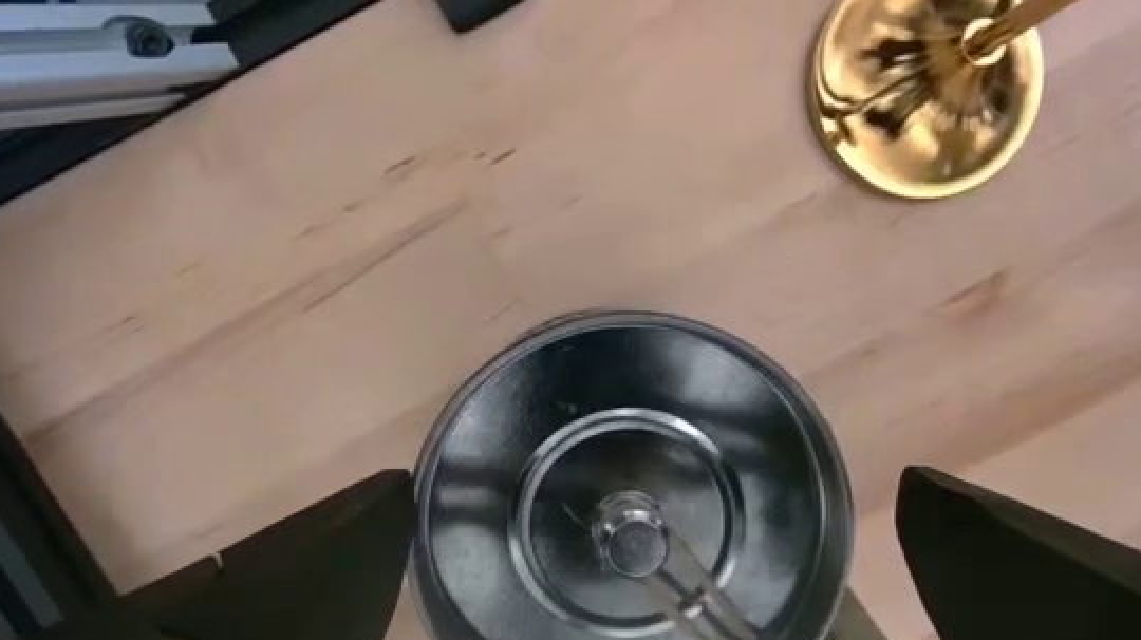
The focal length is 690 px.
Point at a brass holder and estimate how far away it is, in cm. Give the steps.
Location: (926, 60)
Edge pixels: (810, 97), (1040, 97)
Size in the image = 1040 − 810 = 230 px
Physical size ≈ 6.8 cm
Distance from the camera = focal length × physical size ÷ size in the image = 690 × 6.8 ÷ 230 = 20.4 cm
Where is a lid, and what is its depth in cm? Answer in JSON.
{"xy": [630, 442], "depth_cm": 10.3}
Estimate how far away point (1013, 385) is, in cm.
20.8
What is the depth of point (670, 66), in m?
0.193
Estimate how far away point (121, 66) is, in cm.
17.0
